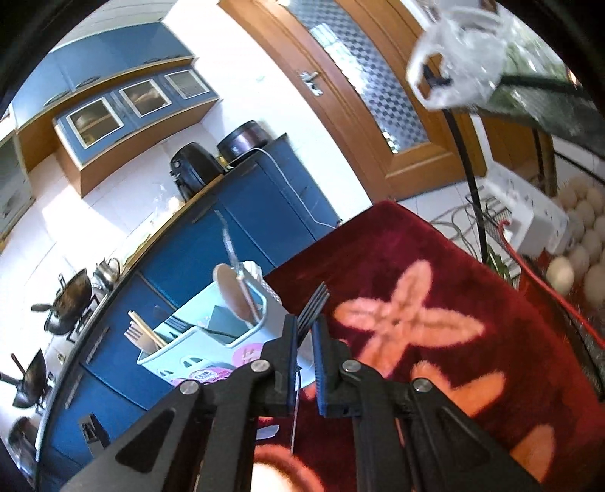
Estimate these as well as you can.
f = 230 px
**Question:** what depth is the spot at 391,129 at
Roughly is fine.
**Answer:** 1.1 m

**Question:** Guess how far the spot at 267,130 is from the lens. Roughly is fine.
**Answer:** 1.4 m

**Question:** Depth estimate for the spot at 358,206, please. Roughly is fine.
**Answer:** 1.6 m

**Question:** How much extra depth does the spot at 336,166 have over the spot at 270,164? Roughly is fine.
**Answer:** 0.2 m

